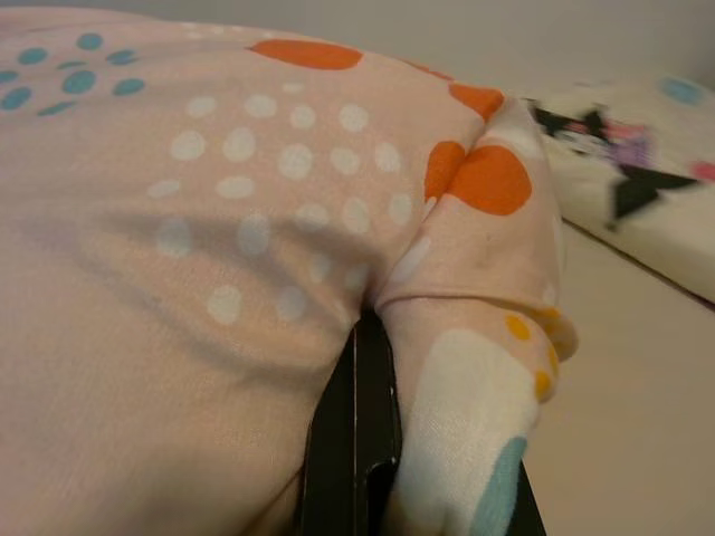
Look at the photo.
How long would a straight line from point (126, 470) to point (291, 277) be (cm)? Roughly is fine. 4 cm
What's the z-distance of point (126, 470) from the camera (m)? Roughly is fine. 0.06 m
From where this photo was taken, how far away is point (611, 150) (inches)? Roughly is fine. 33 in
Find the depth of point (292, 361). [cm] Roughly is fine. 7 cm
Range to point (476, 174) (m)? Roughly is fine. 0.11 m
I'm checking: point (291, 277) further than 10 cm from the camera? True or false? False
